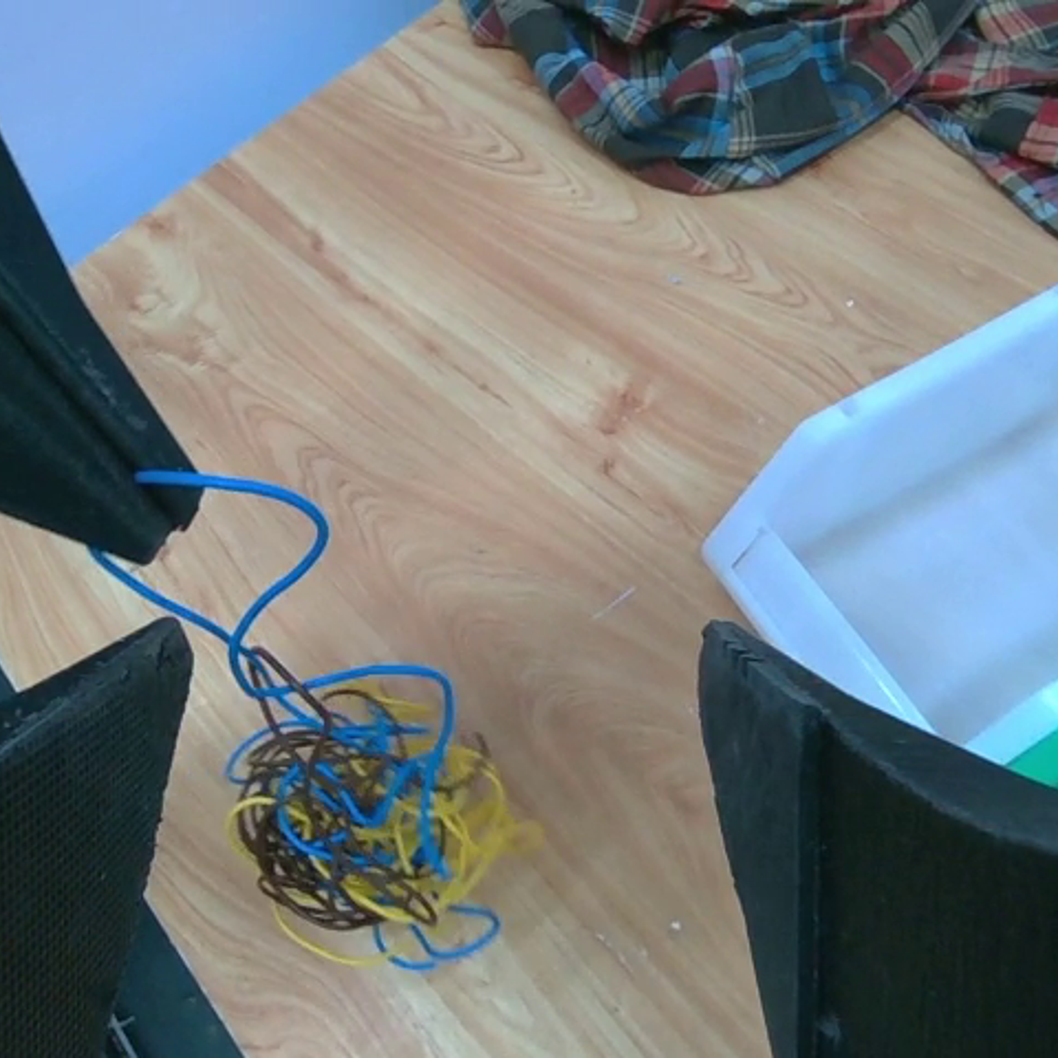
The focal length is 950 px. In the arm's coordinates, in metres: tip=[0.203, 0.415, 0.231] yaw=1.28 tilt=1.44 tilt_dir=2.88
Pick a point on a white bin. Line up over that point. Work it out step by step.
White bin: at (1015, 523)
Spot straight below the gripper: (585, 910)
Gap right in the image ≈ 0.176 m
Gap up in the image ≈ 0.136 m
Image right, in the arm's axes = (cos(yaw), sin(yaw)) = (cos(1.28), sin(1.28)) = (0.287, 0.958)
Image up, in the arm's axes = (-sin(yaw), cos(yaw)) = (-0.958, 0.287)
Move = gap right * image right + gap up * image up = 0.176 * (0.287, 0.958) + 0.136 * (-0.958, 0.287) = (-0.080, 0.208) m
Goal = tip + move = (0.203, 0.415) + (-0.080, 0.208) = (0.123, 0.623) m
Length of the move = sqrt((-0.080)^2 + 0.208^2) = 0.223 m
Lined up before moving (within 0.02 m)? 0.223 >= 0.02, so no
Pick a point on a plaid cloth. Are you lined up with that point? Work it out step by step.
Plaid cloth: at (715, 89)
Spot straight below the gripper: (585, 910)
Gap right in the image ≈ 0.091 m
Gap up in the image ≈ 0.383 m
Image right, in the arm's axes = (cos(yaw), sin(yaw)) = (cos(1.28), sin(1.28)) = (0.287, 0.958)
Image up, in the arm's axes = (-sin(yaw), cos(yaw)) = (-0.958, 0.287)
Move = gap right * image right + gap up * image up = 0.091 * (0.287, 0.958) + 0.383 * (-0.958, 0.287) = (-0.341, 0.197) m
Goal = tip + move = (0.203, 0.415) + (-0.341, 0.197) = (-0.138, 0.612) m
Length of the move = sqrt((-0.341)^2 + 0.197^2) = 0.394 m
Lined up (within 0.02 m)? 0.394 >= 0.02, so no
